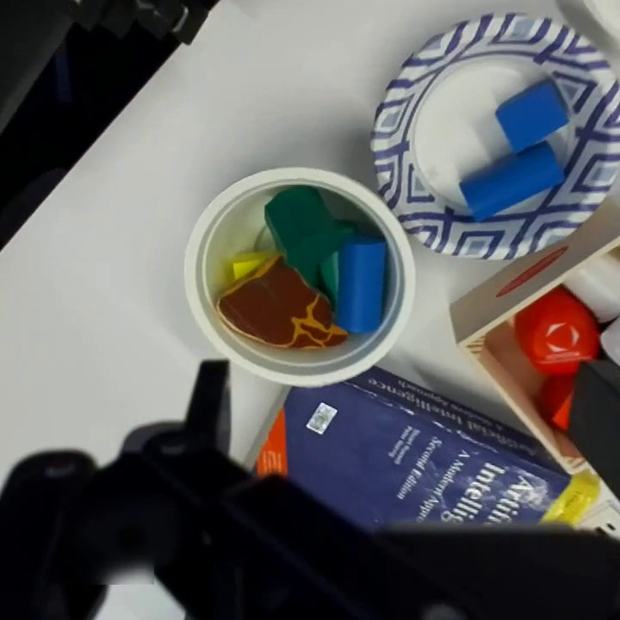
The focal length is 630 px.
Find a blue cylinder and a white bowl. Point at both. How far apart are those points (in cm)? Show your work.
Blue cylinder: at (362, 284), depth ~ 43.6 cm
White bowl: at (196, 297), depth ~ 44.2 cm
Offset across the image ~ 11.6 cm
Depth offset = 44.2 - 43.6 = 0.6 cm
Straight-line distance = sqrt(offset across the image**2 + depth offset**2) = sqrt(11.6**2 + 0.6**2) = 11.6 cm
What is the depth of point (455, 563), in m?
0.09
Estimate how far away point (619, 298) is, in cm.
40.9
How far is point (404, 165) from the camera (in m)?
0.43
